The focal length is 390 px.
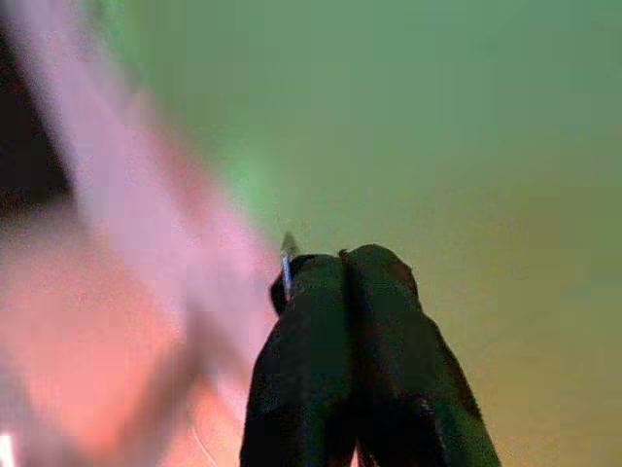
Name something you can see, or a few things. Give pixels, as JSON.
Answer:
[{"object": "key", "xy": [287, 262]}]

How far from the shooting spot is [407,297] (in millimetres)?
72

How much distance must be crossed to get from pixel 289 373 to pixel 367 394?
0.01m

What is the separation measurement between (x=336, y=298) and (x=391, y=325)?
0.038 ft

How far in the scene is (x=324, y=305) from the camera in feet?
0.22

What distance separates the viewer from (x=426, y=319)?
68 mm

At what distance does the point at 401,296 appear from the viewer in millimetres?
71

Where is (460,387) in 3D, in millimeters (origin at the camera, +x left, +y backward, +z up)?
(-23, -60, -24)

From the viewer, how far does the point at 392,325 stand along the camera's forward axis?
6.4 centimetres

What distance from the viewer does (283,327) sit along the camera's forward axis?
68 mm

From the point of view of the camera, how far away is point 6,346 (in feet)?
2.73

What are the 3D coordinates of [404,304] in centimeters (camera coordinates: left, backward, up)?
(-1.6, -6.8, -1.3)

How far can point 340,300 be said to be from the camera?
7.2 cm
